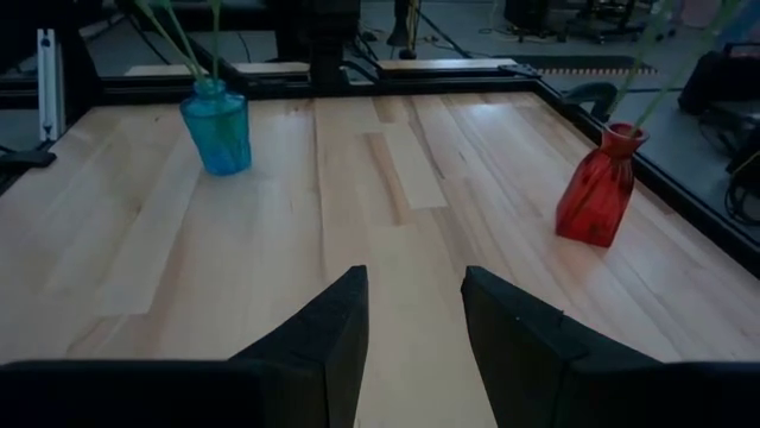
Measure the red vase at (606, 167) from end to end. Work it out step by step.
True size ≈ 11.4 cm
Opposite edges: (578, 240), (624, 124)
Apparent size = √((624 - 578)² + (240 - 124)²) = 125 px
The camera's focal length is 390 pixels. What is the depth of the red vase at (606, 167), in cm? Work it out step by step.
Distance = focal length × true size / apparent size = 390 × 11.4 / 125 = 35.6 cm
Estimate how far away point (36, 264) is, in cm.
33.1
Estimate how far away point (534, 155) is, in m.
0.51
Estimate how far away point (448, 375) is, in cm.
26.6
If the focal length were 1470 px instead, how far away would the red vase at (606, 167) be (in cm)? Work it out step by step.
Distance = focal length × true size / apparent size = 1470 × 11.4 / 125 = 134.1 cm
